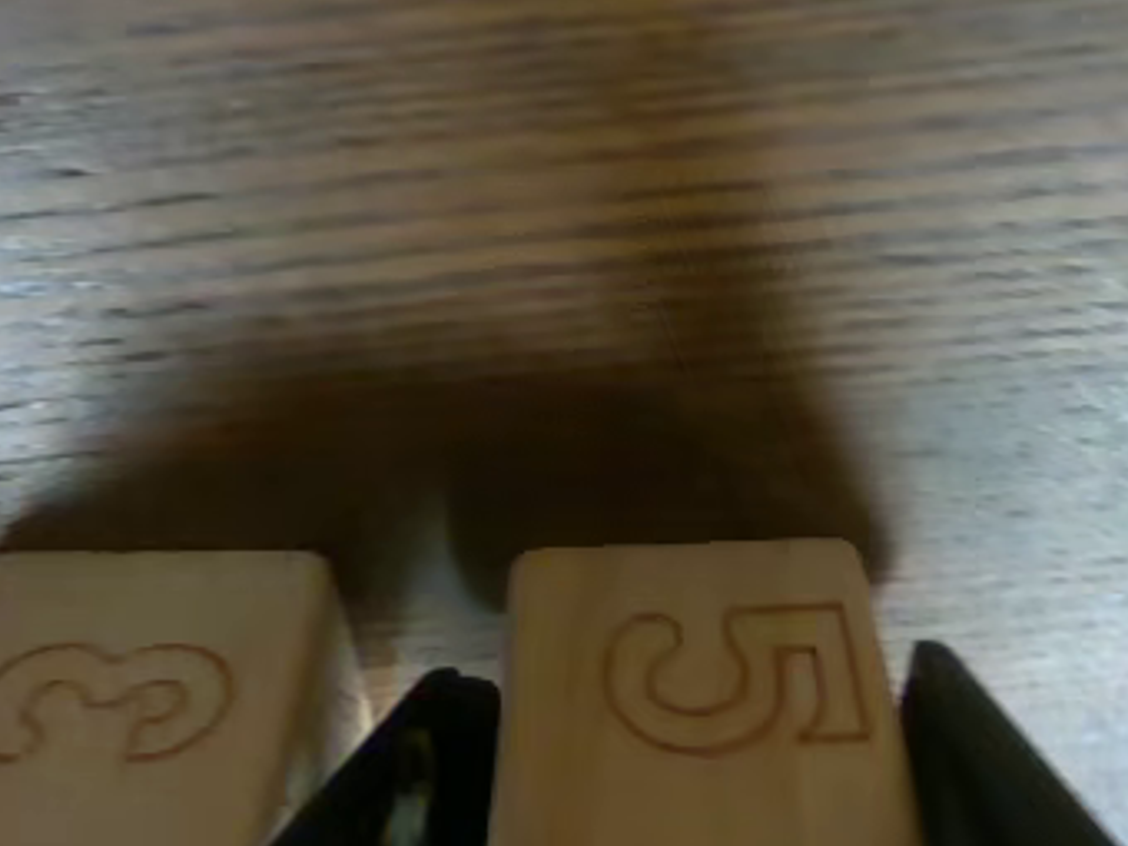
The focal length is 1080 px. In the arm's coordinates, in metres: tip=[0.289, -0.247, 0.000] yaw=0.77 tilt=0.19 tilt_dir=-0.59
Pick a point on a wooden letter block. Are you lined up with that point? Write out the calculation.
Wooden letter block: pixel (705, 801)
Going straight down, the gripper lands at: (642, 636)
Error right in the picture ≈ 0.003 m
Error up in the picture ≈ 0.015 m (as if seen from straight overhead; perspective puts the point's pixel below the landing spot)
Picture right, in the arm's axes = (cos(yaw), sin(yaw)) = (cos(0.77), sin(0.77)) = (0.718, 0.696)
Picture up, in the arm's axes = (-sin(yaw), cos(yaw)) = (-0.696, 0.718)
Move = error right × picture right + error up × picture up = 0.003 × (0.718, 0.696) + 0.015 × (-0.696, 0.718) = (-0.008, 0.013) m
Goal = tip + move = (0.289, -0.247) + (-0.008, 0.013) = (0.281, -0.234) m
Length of the move = √((-0.008)² + 0.013²) = 0.015 m
Lined up (within 0.02 m)? 0.015 < 0.02, so yes
